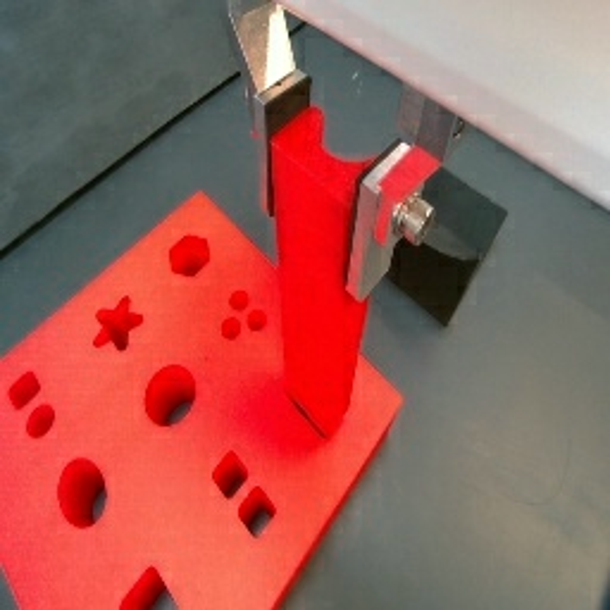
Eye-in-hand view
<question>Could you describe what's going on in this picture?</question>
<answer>A gripper with metal jaws has a tall red piece between them, above a red board with holes of various shapes, including a star and a hexagon. The board lies on a dark grey surface, and part of a pale object is visible at the top right.</answer>
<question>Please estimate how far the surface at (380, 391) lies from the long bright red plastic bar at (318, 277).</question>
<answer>The distance is about 138 millimetres.</answer>
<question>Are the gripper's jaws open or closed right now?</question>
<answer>The jaws are partly open, with one on either side of a red piece.</answer>
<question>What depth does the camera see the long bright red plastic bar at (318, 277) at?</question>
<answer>144 millimetres from the camera.</answer>
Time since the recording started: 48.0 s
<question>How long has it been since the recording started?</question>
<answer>It has been 48.0 seconds since the recording started.</answer>
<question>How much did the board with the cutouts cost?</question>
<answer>Can't tell from the photo.</answer>
